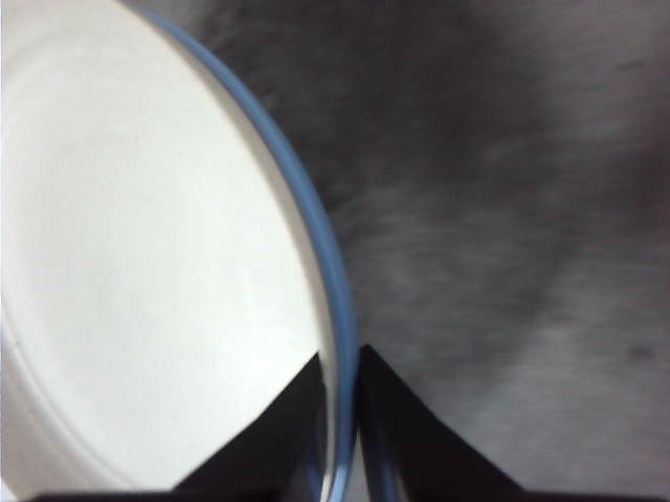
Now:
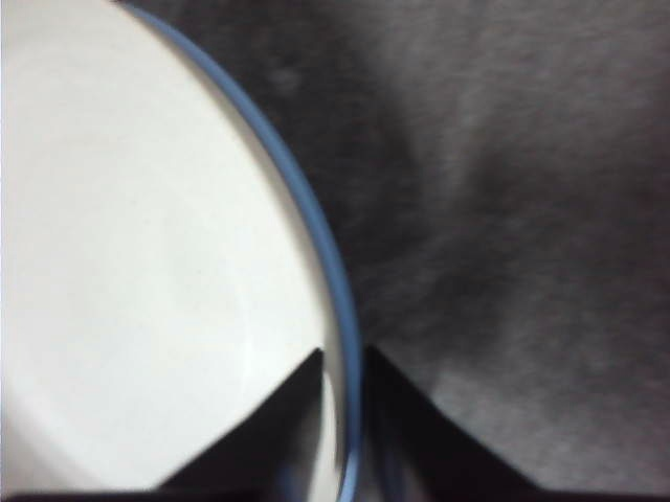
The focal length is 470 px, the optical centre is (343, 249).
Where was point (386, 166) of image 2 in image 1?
[344, 152]
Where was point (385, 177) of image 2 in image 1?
[343, 158]
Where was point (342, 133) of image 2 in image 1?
[320, 130]
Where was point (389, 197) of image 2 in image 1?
[345, 171]
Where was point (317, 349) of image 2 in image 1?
moved
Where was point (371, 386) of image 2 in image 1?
on the gripper
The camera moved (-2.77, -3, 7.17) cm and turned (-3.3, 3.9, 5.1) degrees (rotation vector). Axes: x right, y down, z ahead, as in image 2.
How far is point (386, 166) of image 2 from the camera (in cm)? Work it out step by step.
In image 1: (344, 152)
Lens distortion: small
With the camera's turn undone = (344, 152) rotated by (3.3, -3.9, -5.1) degrees = (302, 125)
Shift in x = 302 - 386 = -84 px
Pixels from centre = 302 - 343 = -41 px
Depth = (focal length × move right - pixels from centre × move ahead) / shift = (470 × (-2.77) - (-41) × 7.17) / (-84) = (-1301.9 - (-293.97)) / (-84) = -1007.93 / (-84) = 12.0 cm
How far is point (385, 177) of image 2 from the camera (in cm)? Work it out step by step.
In image 1: (343, 158)
Lens distortion: small
With the camera's turn undone = (343, 158) rotated by (3.3, -3.9, -5.1) degrees = (301, 131)
Shift in x = 301 - 385 = -84 px
Pixels from centre = 301 - 343 = -42 px
Depth = (focal length × move right - pixels from centre × move ahead) / shift = (470 × (-2.77) - (-42) × 7.17) / (-84) = (-1301.9 - (-301.14)) / (-84) = -1000.76 / (-84) = 11.9 cm
